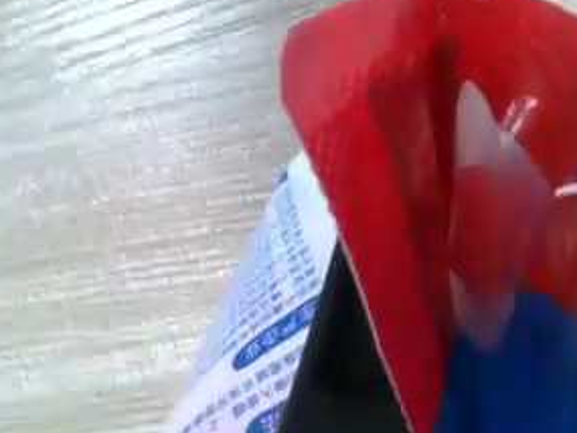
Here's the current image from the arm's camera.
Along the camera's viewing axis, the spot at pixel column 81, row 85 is 20.5 centimeters out.
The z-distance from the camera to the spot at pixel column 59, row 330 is 22.4 centimeters.
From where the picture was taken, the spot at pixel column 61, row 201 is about 21.5 centimeters away.
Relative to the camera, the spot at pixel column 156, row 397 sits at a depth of 21.6 centimeters.
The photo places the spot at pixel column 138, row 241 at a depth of 20.8 centimeters.
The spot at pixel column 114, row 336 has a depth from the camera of 21.7 centimeters.
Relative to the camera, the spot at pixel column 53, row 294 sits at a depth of 22.2 centimeters.
